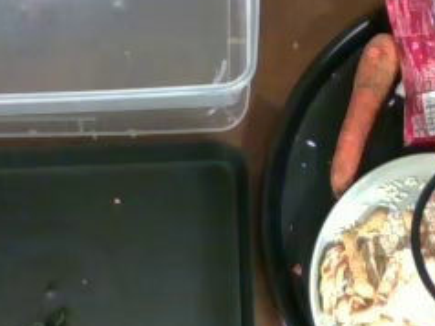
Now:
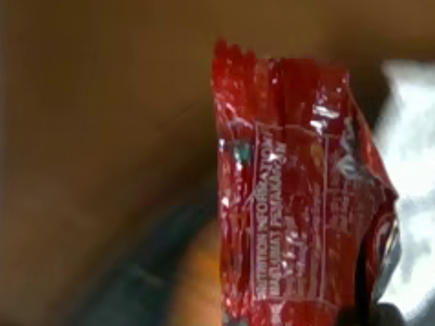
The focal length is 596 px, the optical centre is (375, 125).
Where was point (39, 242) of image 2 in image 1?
[274, 60]
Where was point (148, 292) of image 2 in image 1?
[333, 81]
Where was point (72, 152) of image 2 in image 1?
[288, 15]
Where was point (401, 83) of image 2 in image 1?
out of view
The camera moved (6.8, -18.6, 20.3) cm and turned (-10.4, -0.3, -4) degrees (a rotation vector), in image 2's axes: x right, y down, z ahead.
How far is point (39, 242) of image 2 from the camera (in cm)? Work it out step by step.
In image 1: (274, 60)
Lens distortion: small
Without the rotation = (274, 60) rotated by (10.4, 0.3, 4) degrees = (282, -60)
Parallax in y = -60 - 242 = -302 px
Pixels from centre = -60 - 125 = -185 px
Depth = (focal length · move down - pixels from centre · move ahead) / parallax = (596 · (-18.6) - (-185) · 20.3) / (-302) = (-11085.6 - (-3755.5)) / (-302) = -7330.1 / (-302) = 24.3 cm
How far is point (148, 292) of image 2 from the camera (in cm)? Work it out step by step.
In image 1: (333, 81)
Lens distortion: small
Without the rotation = (333, 81) rotated by (10.4, 0.3, 4) degrees = (342, -33)
Parallax in y = -33 - 292 = -325 px
Pixels from centre = -33 - 125 = -158 px
Depth = (focal length · move down - pixels from centre · move ahead) / parallax = (596 · (-18.6) - (-158) · 20.3) / (-325) = (-11085.6 - (-3207.4)) / (-325) = -7878.2 / (-325) = 24.2 cm
